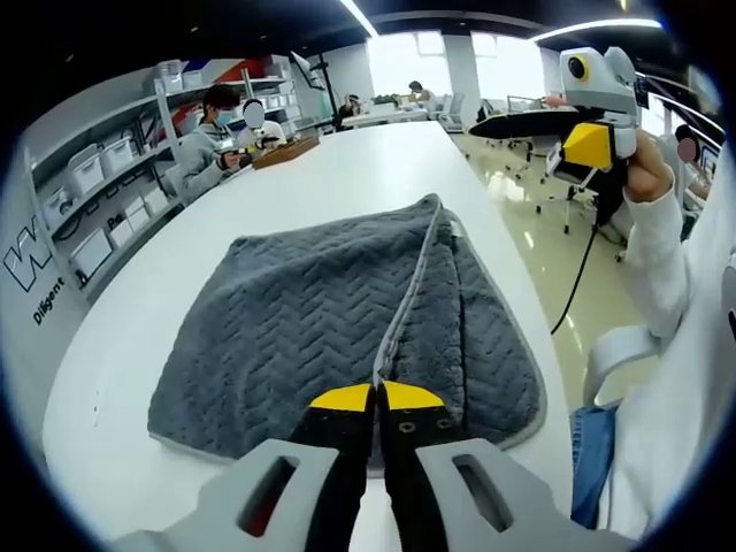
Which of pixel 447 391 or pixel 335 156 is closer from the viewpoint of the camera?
pixel 447 391

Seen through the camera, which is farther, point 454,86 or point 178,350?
point 454,86

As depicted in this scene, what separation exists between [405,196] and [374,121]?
9.045 feet

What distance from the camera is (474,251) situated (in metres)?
0.270

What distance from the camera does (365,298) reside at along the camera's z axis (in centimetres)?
23.5

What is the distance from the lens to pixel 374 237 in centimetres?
28.6

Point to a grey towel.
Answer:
(288,322)

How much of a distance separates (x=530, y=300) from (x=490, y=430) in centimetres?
13.9

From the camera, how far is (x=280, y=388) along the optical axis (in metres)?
0.175

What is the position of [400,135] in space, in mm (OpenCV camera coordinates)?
(135, -669, 1012)

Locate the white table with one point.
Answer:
(345, 174)

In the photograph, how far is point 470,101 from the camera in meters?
4.150

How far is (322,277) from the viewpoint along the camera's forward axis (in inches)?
10.24

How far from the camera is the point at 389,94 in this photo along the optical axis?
3.166 metres

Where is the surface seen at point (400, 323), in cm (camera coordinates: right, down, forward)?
(2.4, 4.0, 20.0)

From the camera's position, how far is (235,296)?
0.865 feet

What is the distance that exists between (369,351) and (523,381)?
12.6 centimetres

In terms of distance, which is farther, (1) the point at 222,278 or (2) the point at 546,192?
(2) the point at 546,192

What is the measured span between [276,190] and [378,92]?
5634mm
